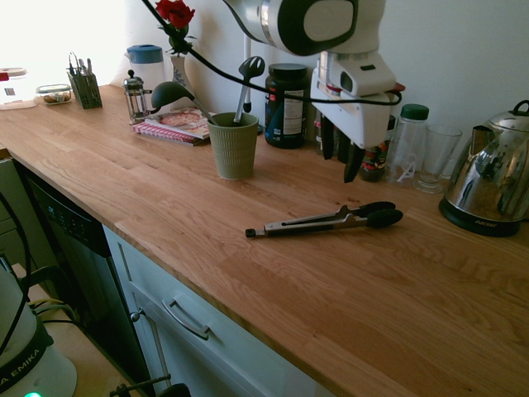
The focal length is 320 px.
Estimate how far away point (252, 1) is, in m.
0.438
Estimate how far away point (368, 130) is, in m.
0.466
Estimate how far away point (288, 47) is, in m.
0.415
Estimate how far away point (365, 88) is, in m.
0.439
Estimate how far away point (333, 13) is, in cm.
39.1
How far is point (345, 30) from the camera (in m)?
0.410
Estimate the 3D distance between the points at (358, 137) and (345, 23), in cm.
15.5
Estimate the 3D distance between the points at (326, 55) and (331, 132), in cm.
17.2
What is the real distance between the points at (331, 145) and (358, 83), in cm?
20.6
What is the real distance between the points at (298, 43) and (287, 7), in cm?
4.2
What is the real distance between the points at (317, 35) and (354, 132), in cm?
15.6
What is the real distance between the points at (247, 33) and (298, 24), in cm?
14.0
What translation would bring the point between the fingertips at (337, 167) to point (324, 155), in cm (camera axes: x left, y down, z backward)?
2.1, -2.7, -2.5
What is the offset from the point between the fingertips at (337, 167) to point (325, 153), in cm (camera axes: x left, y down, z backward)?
1.9, -3.0, -2.3
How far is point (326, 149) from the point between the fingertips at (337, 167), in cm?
4.5
